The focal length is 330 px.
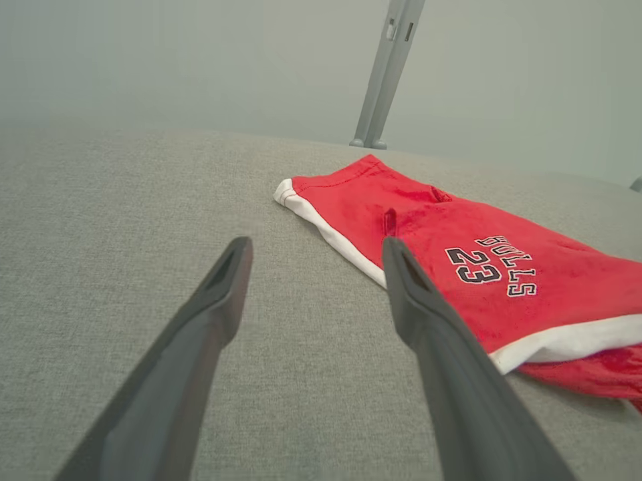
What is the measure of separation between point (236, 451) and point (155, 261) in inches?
5.04

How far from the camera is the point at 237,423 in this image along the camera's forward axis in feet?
0.516

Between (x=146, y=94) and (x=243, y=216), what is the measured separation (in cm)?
52.2

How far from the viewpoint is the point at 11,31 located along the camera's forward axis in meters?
0.498

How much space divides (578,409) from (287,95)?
0.660 meters

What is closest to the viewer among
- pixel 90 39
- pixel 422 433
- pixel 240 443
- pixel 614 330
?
pixel 240 443

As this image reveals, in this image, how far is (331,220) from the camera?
0.850 feet

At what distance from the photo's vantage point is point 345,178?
30.5 centimetres

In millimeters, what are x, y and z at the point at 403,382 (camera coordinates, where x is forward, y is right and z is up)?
(190, 48, -81)

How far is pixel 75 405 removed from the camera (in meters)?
0.146

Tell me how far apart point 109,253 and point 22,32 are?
60.0 centimetres

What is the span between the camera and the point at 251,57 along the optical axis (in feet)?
1.995

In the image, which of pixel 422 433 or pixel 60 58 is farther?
pixel 60 58

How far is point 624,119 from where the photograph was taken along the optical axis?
86.2cm

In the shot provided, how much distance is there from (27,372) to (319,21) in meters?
0.665

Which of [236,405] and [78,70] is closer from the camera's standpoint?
[236,405]

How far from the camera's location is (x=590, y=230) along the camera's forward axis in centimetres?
36.5

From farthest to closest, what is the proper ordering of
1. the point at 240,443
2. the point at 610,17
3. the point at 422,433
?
the point at 610,17 → the point at 422,433 → the point at 240,443

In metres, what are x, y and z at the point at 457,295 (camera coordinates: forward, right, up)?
(0.217, 0.090, -0.036)

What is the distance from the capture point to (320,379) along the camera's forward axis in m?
0.181

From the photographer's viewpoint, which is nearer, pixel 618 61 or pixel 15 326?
pixel 15 326

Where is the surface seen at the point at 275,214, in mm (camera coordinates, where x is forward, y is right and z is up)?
(276, -38, 22)

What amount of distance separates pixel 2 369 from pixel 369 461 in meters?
0.186
